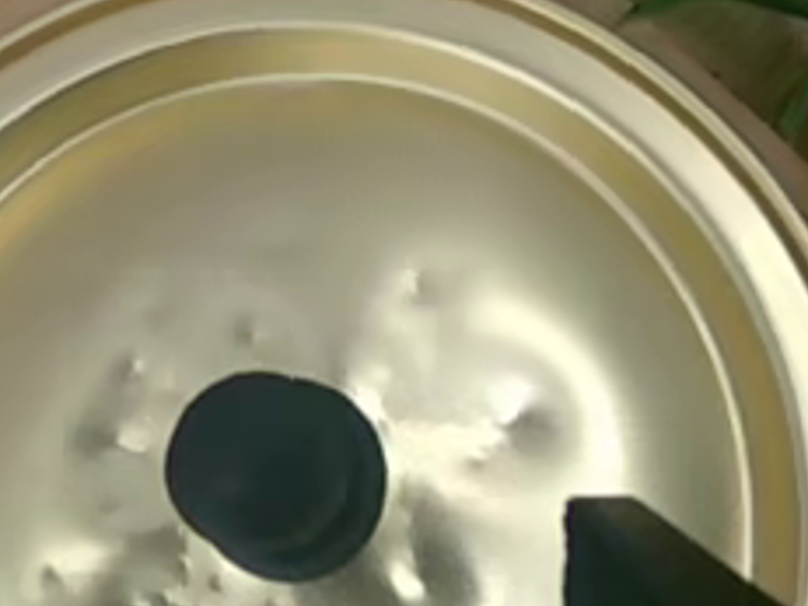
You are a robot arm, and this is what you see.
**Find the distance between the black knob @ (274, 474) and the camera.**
17.0 cm

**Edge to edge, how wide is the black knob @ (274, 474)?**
2.4 cm

